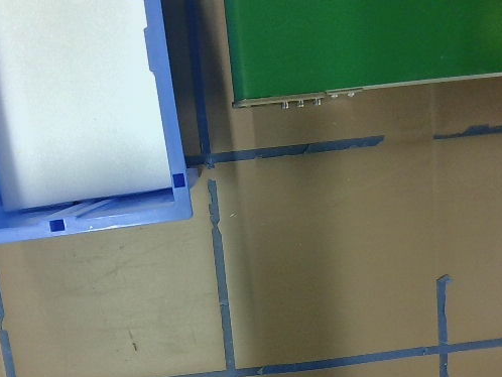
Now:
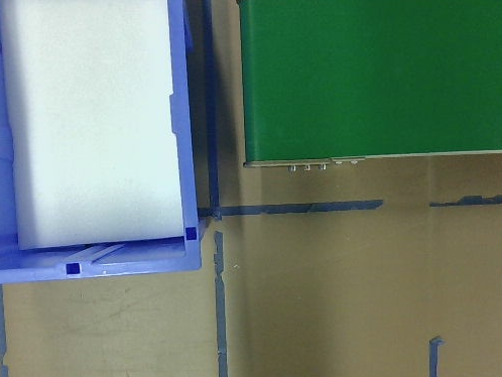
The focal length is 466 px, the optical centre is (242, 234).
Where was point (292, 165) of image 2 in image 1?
[285, 102]
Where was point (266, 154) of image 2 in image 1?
[255, 91]
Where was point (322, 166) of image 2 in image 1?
[316, 101]
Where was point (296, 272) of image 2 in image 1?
[296, 218]
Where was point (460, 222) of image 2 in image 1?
[466, 154]
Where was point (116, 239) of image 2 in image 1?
[105, 194]
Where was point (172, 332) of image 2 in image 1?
[172, 286]
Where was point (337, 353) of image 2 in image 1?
[341, 298]
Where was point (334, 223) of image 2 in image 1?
[332, 163]
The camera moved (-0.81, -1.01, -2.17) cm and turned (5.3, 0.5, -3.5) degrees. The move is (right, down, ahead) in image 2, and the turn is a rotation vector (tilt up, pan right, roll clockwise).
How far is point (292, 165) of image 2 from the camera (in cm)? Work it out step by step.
In image 1: (285, 102)
Lens distortion: small
Without the rotation = (285, 102) rotated by (-5.3, -0.5, 3.5) degrees = (287, 150)
Shift in y = 150 − 165 = -15 px
Pixels from centre = 150 − 234 = -84 px
Depth = (focal length × move down − pixels from centre × move ahead) ÷ shift = (466 × (-1.01) − (-84) × (-2.17)) ÷ (-15) = (-470.66 − 182.28) ÷ (-15) = -652.94 ÷ (-15) = 43.5 cm
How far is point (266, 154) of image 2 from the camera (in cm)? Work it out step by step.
In image 1: (255, 91)
Lens distortion: small
Without the rotation = (255, 91) rotated by (-5.3, -0.5, 3.5) degrees = (258, 138)
Shift in y = 138 − 154 = -16 px
Pixels from centre = 138 − 234 = -96 px
Depth = (focal length × move down − pixels from centre × move ahead) ÷ shift = (466 × (-1.01) − (-96) × (-2.17)) ÷ (-16) = (-470.66 − 208.32) ÷ (-16) = -678.98 ÷ (-16) = 42.4 cm
